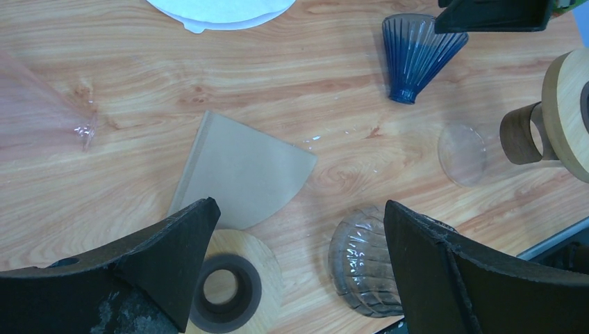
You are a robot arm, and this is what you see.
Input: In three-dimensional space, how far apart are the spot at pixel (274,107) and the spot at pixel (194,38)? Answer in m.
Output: Roughly 0.100 metres
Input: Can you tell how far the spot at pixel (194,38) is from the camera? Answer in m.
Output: Roughly 0.287 metres
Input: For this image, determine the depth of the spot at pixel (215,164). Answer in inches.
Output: Roughly 10.8 inches
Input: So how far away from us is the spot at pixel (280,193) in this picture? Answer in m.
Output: Roughly 0.293 metres
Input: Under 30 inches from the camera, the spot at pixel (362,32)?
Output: Yes
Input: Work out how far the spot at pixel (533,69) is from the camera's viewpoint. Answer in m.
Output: Roughly 0.478 metres
